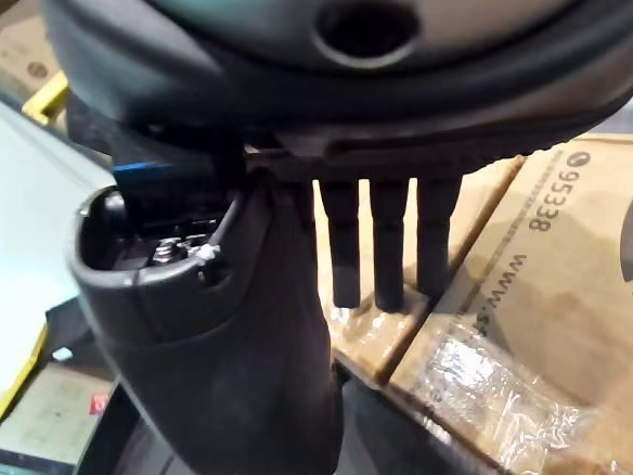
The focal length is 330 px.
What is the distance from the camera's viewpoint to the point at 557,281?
106 mm

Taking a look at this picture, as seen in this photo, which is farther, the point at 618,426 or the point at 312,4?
the point at 618,426

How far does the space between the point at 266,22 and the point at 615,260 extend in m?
0.121

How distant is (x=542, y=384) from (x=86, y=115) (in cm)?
13.6

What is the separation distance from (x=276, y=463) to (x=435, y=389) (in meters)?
0.063

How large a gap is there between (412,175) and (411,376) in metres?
0.075

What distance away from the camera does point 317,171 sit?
0.272 feet

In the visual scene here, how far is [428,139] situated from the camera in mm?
59

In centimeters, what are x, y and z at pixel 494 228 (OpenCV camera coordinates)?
(7.2, -0.4, 12.8)

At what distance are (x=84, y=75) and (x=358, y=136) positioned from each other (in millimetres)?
45

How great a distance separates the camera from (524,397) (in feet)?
0.313

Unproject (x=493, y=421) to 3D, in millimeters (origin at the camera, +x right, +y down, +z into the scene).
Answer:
(54, 56, 97)

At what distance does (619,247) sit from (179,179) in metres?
0.129

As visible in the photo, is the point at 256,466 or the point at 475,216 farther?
the point at 475,216

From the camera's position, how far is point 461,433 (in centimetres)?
10.0

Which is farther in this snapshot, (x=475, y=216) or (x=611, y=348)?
(x=475, y=216)

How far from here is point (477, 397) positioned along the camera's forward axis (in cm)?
10.3

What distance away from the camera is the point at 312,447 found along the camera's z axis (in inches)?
3.09

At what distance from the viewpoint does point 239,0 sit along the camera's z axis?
0.042m

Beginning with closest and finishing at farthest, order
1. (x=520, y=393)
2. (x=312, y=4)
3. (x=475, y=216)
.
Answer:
(x=312, y=4) → (x=520, y=393) → (x=475, y=216)

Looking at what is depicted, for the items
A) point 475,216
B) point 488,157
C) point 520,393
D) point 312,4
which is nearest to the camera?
point 312,4

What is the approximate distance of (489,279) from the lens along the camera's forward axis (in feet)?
0.392

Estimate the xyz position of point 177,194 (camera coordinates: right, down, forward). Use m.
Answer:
(-0.025, -0.008, 0.060)
